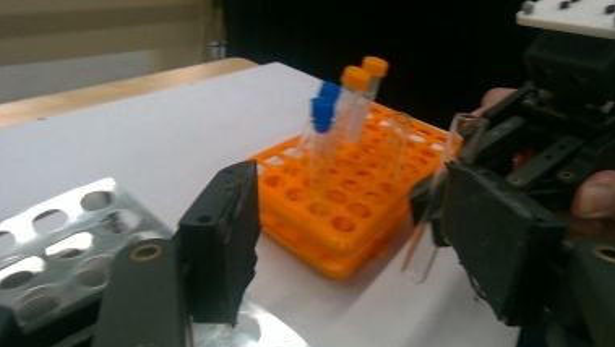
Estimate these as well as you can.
Prompt: Is the gap between the camera and the spot at pixel 46,297 smaller than 20 centimeters? True or false?
Response: true

Prompt: Is the camera more than 10 centimeters away from the orange rack at pixel 338,209? True or false?
Response: true

